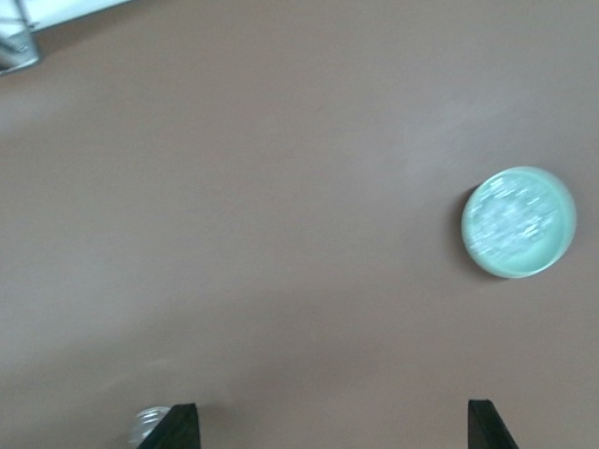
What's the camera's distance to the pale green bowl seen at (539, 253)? 59 cm
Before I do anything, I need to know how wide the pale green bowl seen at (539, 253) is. 14 cm
